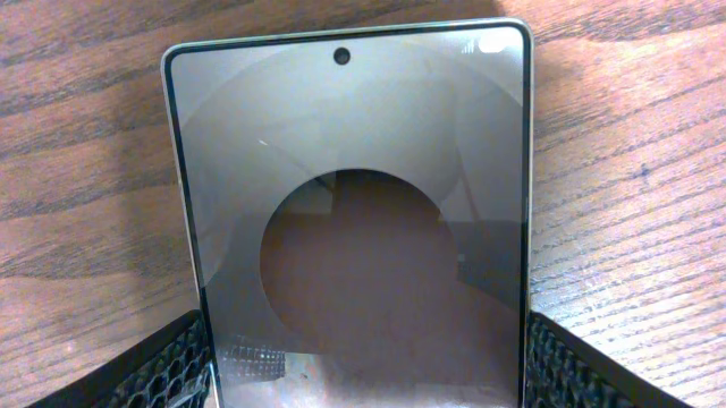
1. Is the gap between the fingertips and the phone near (353,170) smaller than 0.02 meters? Return JSON.
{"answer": false}
